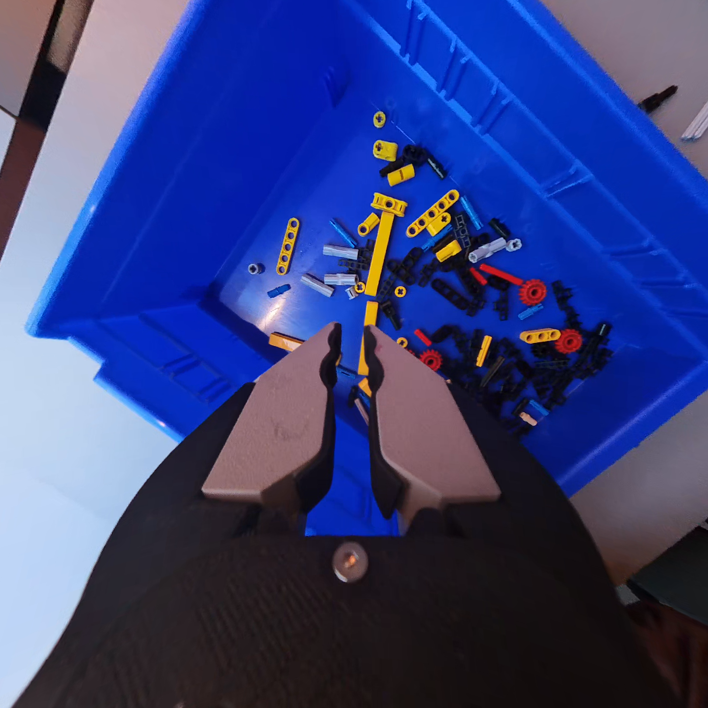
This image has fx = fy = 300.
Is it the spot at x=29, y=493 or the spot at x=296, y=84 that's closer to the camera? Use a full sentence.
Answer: For the spot at x=29, y=493 versus the spot at x=296, y=84, closer to the camera is the spot at x=296, y=84.
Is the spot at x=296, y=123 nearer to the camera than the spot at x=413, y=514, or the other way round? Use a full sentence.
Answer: Between the spot at x=413, y=514 and the spot at x=296, y=123, the one more in the foreground is the spot at x=413, y=514.
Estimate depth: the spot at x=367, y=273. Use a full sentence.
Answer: The spot at x=367, y=273 is at a depth of 213 mm.
